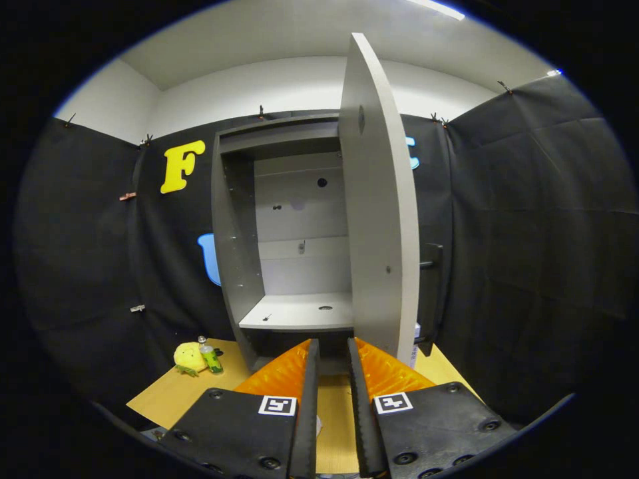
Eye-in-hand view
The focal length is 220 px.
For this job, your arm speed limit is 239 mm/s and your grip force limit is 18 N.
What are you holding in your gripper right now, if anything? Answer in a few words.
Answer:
Nothing, it's empty.
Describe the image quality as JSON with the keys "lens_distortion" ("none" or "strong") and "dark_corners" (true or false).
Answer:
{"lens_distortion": "strong", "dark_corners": true}
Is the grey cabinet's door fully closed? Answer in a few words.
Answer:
No, it's open.
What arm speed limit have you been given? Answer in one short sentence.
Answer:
My arm speed limit is 239 mm/s.
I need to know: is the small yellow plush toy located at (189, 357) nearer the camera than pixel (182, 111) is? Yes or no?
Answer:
Yes.
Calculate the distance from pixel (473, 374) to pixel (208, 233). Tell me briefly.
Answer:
My estimate is 151.1 cm.
